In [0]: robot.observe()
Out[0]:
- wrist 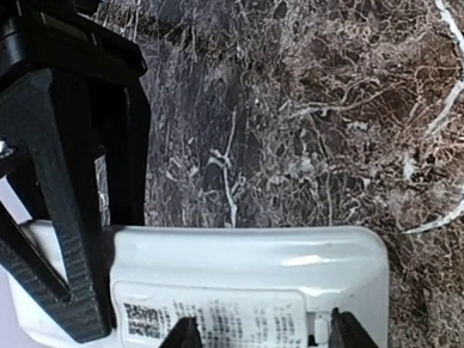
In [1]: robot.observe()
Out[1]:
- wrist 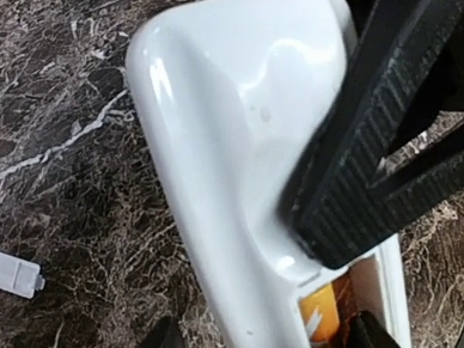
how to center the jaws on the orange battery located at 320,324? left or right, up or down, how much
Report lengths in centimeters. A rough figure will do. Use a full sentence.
You point straight at the orange battery located at 320,324 after moving 1 cm right and 1 cm up.
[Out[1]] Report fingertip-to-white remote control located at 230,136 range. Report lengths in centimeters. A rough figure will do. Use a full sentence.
The distance separating the white remote control located at 230,136 from the fingertips is 6 cm.
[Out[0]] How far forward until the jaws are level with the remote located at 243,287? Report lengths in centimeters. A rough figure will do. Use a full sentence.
Only counting the approach direction, the remote located at 243,287 is forward of the fingertip plane by 1 cm.
